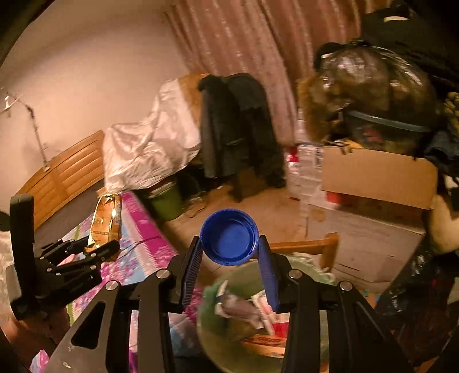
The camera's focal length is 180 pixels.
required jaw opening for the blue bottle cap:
40 mm.
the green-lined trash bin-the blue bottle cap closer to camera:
The blue bottle cap.
